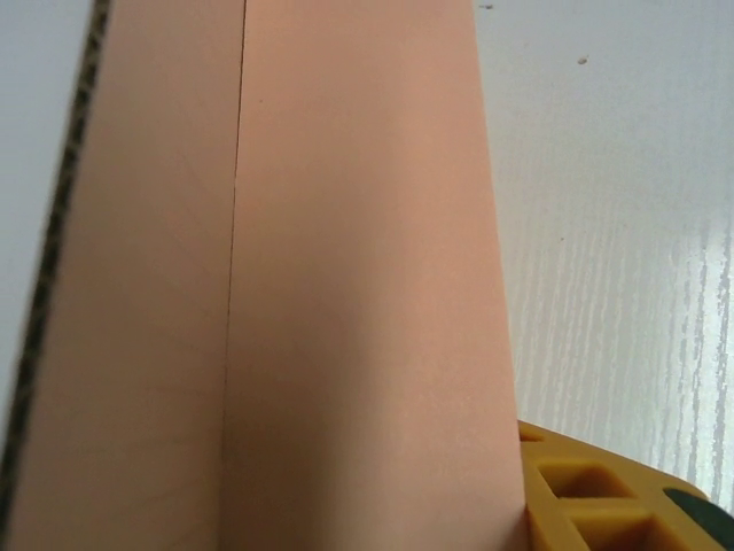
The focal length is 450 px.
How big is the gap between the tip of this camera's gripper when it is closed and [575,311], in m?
0.096

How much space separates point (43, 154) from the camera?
21.3 centimetres

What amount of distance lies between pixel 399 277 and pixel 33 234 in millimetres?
205

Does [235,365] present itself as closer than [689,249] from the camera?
Yes

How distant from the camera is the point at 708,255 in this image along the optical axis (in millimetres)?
151

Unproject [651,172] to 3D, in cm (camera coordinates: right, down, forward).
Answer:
(10.4, -3.7, 16.1)

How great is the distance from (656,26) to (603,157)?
0.060 m

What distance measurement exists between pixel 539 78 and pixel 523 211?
5.7 centimetres

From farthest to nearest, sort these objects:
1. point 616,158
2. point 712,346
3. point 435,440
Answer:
point 616,158, point 712,346, point 435,440

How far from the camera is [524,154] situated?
0.172m

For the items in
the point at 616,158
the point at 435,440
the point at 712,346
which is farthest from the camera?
the point at 616,158

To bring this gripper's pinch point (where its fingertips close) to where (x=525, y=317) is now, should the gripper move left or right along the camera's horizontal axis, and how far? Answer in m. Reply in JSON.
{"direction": "right", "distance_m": 0.055}

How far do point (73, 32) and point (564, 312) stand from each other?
0.268m

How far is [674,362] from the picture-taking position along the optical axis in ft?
0.473

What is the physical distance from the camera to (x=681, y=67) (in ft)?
0.551

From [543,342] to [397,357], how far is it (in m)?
0.103

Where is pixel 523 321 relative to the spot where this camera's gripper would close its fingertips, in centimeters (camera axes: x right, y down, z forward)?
(5.4, -1.8, 6.3)

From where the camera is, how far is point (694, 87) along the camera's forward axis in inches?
6.50

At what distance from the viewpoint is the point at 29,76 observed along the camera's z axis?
0.743 feet

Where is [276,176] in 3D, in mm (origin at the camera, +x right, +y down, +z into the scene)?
(-14, -17, 75)

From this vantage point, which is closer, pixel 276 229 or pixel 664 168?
pixel 276 229

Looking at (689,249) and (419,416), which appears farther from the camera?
(689,249)

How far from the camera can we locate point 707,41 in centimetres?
16.8

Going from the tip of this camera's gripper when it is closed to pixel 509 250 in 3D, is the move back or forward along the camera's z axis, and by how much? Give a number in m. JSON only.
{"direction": "forward", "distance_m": 0.070}

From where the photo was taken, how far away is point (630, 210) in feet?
0.522

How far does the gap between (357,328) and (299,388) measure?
0.041ft

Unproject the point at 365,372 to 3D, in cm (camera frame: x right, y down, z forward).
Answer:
(0.0, 1.5, 6.8)
